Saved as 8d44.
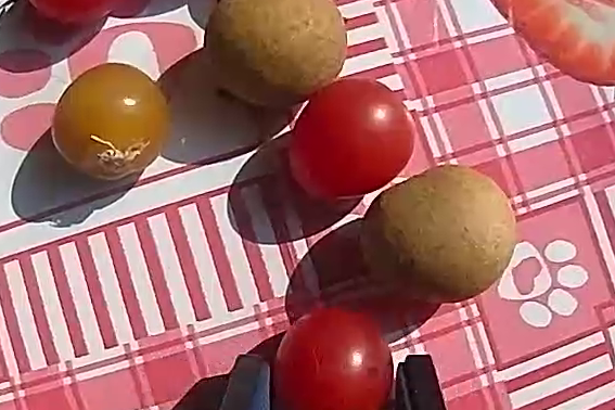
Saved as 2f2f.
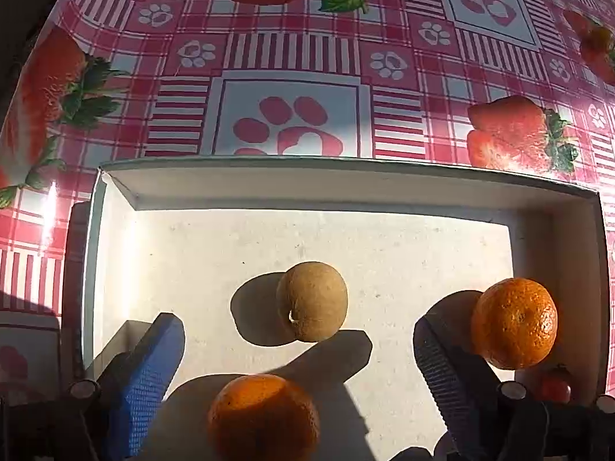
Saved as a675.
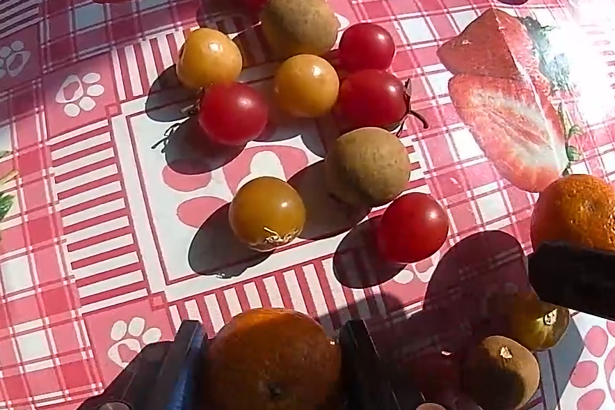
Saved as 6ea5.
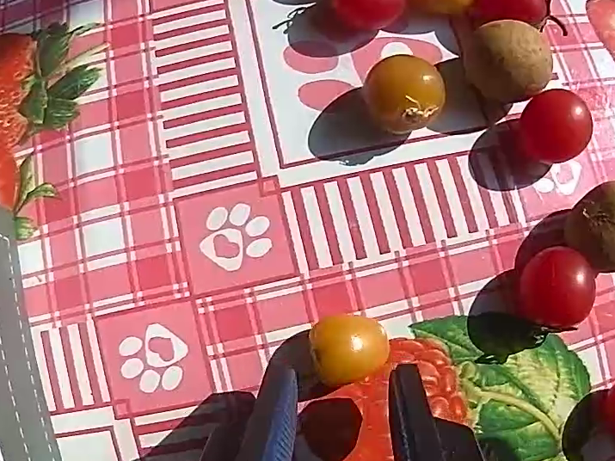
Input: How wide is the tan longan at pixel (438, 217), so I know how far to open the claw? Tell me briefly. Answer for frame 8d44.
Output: About 2.8cm.
